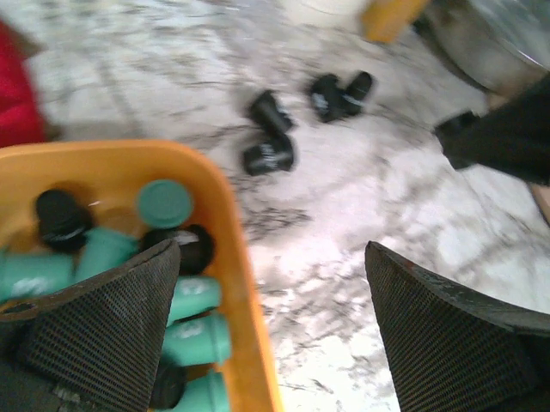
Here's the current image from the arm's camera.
To bring the tool in line with the red cloth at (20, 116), nudge it left.
From the fingertips, the distance to the orange basket at (106, 173) comes to 14.3 cm.
The forward offset of the red cloth from the gripper's fingertips along the approach axis is 12.7 cm.
